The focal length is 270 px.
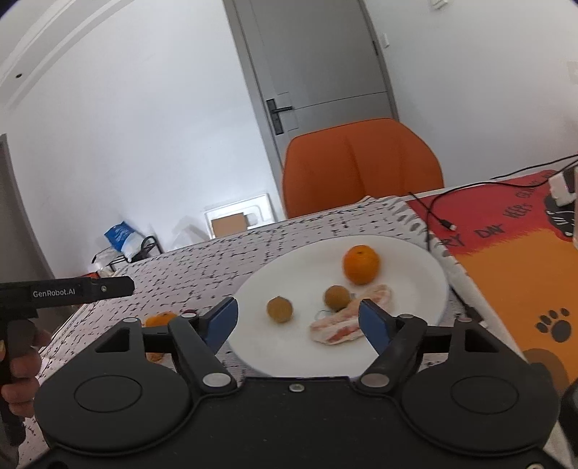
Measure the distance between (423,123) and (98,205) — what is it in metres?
2.414

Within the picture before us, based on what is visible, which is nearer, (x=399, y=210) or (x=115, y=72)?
(x=399, y=210)

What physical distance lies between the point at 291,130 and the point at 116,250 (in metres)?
1.525

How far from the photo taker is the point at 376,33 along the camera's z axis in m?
1.299

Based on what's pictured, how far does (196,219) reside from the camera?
184.5cm

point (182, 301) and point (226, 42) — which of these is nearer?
point (182, 301)

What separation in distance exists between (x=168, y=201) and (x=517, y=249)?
1972mm

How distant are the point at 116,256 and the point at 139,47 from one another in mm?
1598

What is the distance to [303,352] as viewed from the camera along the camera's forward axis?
219 mm

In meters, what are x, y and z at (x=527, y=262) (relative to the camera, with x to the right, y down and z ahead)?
(0.274, 0.028, 0.231)

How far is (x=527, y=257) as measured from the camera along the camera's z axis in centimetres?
23.7

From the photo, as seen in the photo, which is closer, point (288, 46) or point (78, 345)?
point (78, 345)

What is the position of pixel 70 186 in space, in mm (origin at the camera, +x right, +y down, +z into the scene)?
(-1971, -453, 1697)

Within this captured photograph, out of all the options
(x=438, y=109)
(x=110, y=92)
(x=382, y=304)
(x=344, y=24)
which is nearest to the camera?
(x=382, y=304)

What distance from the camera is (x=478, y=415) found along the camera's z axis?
0.037 metres

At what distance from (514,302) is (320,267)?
0.222 meters

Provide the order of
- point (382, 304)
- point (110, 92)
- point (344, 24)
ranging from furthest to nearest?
point (110, 92) → point (344, 24) → point (382, 304)

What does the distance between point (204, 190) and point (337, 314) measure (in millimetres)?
1716

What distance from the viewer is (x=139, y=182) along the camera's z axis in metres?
1.727

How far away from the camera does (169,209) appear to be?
181.3 centimetres

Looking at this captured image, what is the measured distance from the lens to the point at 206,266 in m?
0.445

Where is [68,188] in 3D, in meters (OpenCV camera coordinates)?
(-2.007, -0.441, 1.701)

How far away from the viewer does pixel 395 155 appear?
29.62 inches
